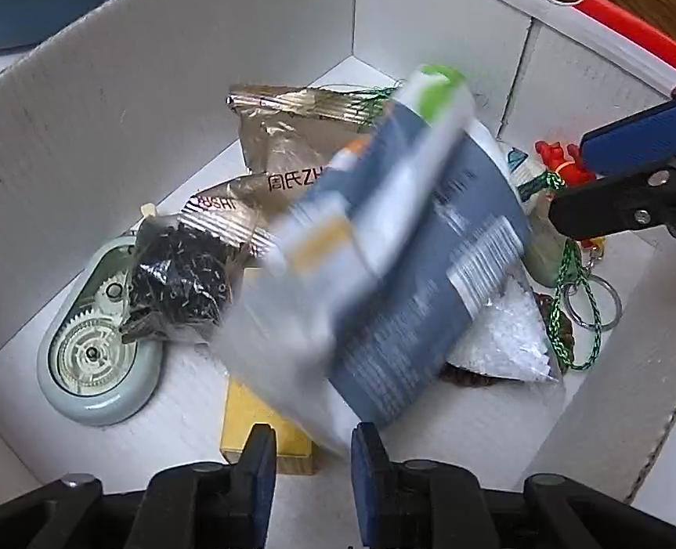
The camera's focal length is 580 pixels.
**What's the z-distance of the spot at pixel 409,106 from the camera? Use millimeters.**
178 mm

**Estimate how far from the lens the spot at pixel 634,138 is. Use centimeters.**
18.6 cm

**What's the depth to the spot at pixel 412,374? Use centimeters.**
17.4 cm

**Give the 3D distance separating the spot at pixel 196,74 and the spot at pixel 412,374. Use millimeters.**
158 mm

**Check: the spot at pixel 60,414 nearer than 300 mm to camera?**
yes

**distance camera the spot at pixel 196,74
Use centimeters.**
23.9 cm

